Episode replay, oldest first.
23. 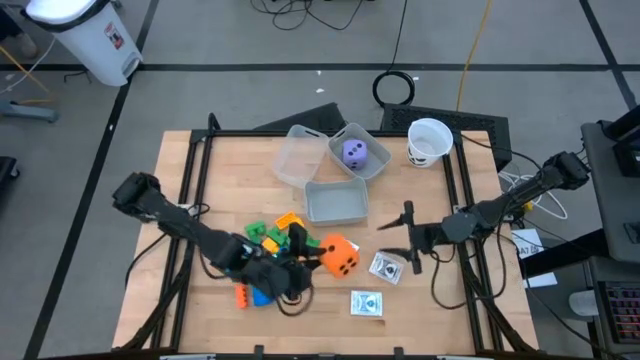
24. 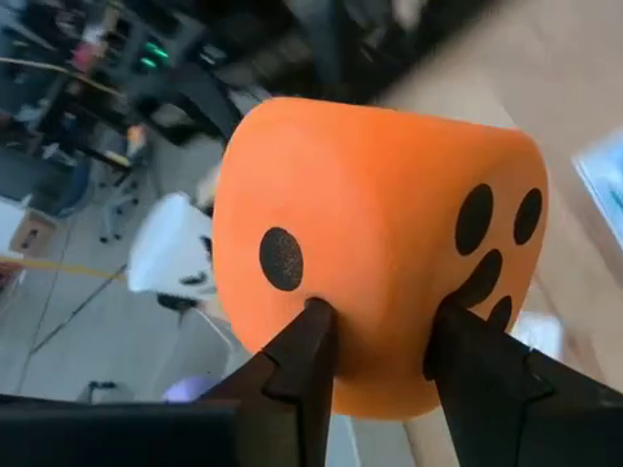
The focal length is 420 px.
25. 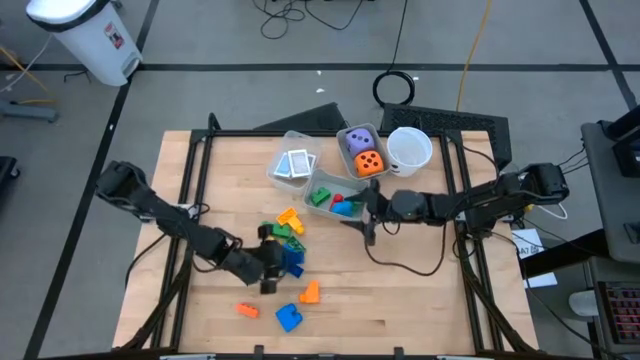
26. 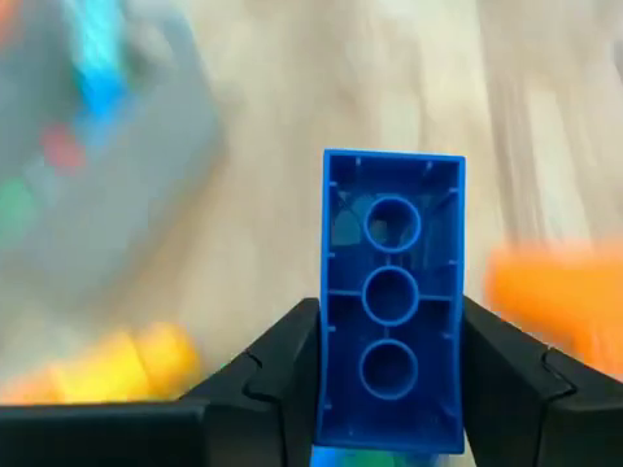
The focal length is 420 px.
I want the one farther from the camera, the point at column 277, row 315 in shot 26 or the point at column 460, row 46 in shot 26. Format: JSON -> {"estimate": "point at column 460, row 46 in shot 26"}
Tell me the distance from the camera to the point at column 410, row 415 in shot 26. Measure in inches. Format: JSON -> {"estimate_in": 3.6}
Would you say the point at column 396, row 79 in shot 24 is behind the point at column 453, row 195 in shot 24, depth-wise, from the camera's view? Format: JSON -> {"estimate": true}
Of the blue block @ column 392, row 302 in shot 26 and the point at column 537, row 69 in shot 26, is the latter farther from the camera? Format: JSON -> {"estimate": true}
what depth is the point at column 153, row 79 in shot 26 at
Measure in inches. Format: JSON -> {"estimate_in": 9.6}
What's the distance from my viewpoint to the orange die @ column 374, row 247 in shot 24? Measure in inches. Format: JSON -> {"estimate_in": 3.5}
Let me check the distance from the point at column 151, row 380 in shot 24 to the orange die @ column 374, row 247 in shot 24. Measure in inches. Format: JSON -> {"estimate_in": 107.4}
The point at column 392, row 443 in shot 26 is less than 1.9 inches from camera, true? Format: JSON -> {"estimate": false}
